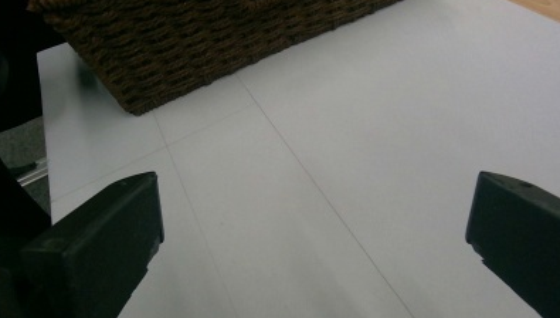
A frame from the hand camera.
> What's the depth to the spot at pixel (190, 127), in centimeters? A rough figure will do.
29
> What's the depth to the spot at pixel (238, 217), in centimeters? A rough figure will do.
23
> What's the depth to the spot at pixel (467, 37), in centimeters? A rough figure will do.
31
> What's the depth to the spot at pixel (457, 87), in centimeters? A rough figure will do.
27
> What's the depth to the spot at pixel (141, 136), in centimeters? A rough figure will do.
29
